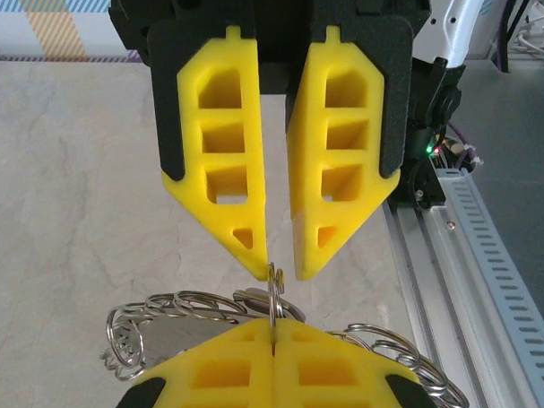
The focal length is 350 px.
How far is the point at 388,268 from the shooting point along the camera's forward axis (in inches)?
14.83

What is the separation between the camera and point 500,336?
0.33 m

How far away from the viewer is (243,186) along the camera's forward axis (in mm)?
100

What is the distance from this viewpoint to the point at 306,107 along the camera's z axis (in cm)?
9.0

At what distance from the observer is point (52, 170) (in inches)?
18.82

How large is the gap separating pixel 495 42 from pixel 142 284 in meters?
0.75

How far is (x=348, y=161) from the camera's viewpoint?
0.294 feet

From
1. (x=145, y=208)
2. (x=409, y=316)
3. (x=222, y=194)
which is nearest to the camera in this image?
(x=222, y=194)

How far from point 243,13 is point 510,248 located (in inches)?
16.75

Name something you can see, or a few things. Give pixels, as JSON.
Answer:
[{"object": "keyring", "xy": [125, 340]}]

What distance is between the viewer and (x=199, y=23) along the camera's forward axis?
0.275 feet

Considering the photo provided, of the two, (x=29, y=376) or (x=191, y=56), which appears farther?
(x=29, y=376)

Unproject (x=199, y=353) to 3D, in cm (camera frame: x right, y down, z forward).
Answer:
(-1.5, 3.1, 7.2)

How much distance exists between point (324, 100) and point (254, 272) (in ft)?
0.17

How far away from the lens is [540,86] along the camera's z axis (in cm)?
62.1

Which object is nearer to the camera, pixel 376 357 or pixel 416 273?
pixel 376 357

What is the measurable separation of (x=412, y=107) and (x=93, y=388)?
1.391 ft

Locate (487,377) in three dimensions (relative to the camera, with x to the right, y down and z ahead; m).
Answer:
(0.188, 0.151, 0.304)
